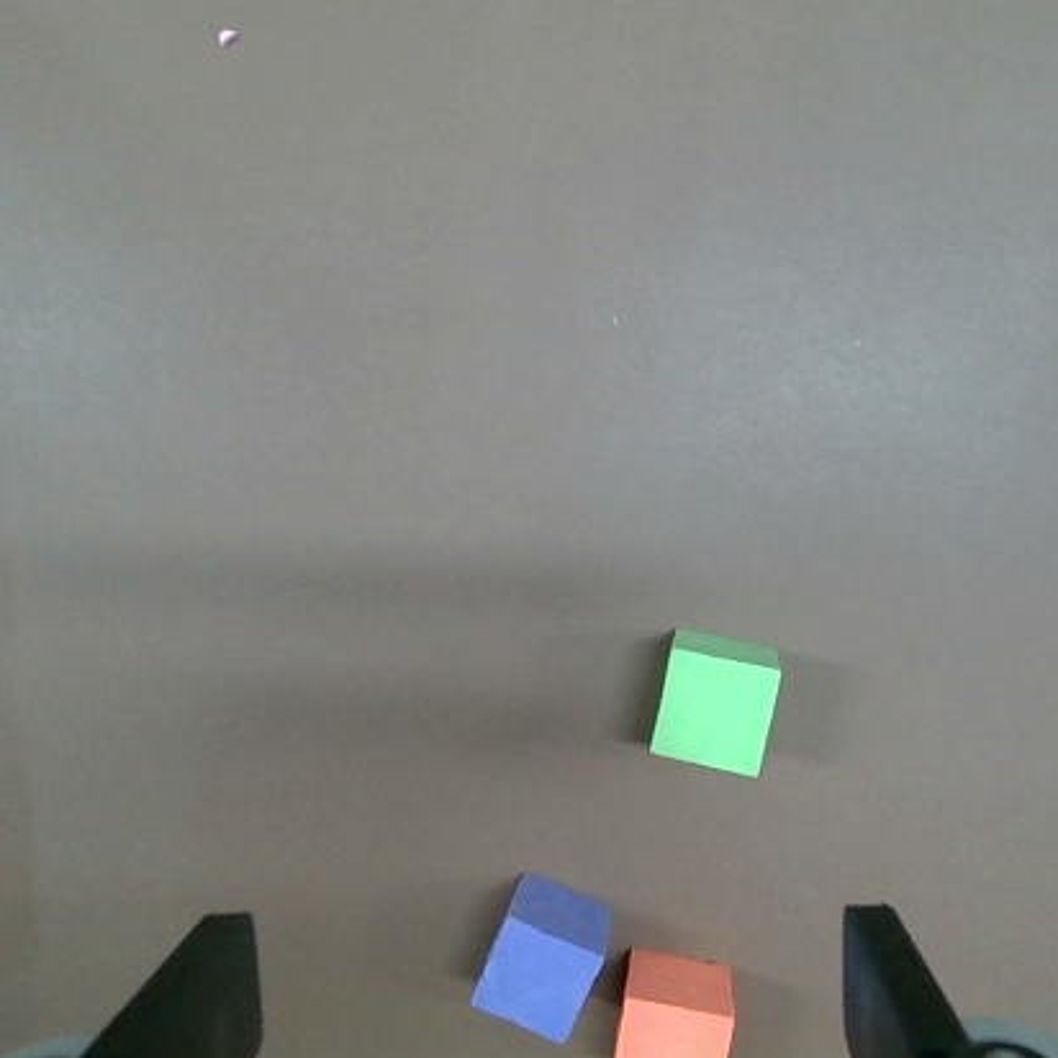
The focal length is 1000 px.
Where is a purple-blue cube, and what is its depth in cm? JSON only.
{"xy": [548, 953], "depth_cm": 54.9}
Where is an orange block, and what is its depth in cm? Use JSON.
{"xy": [674, 1043], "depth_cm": 55.5}
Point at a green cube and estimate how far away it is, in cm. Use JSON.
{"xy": [720, 697], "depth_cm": 53.0}
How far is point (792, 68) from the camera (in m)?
0.543
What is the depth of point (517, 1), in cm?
54.5
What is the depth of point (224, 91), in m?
0.558
